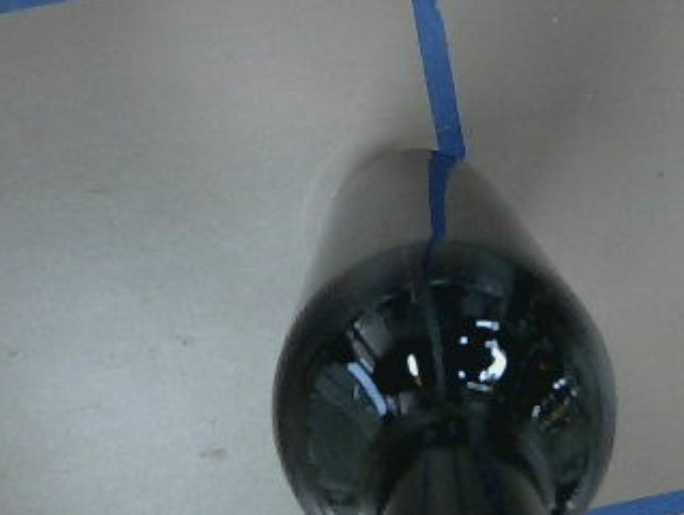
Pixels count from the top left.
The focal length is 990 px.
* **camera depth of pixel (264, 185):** 0.364 meters
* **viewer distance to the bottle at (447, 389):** 0.185 meters
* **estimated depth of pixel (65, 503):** 0.391 meters
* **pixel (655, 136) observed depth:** 0.358 meters
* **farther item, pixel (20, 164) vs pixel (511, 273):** pixel (20, 164)
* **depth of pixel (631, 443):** 0.384 meters
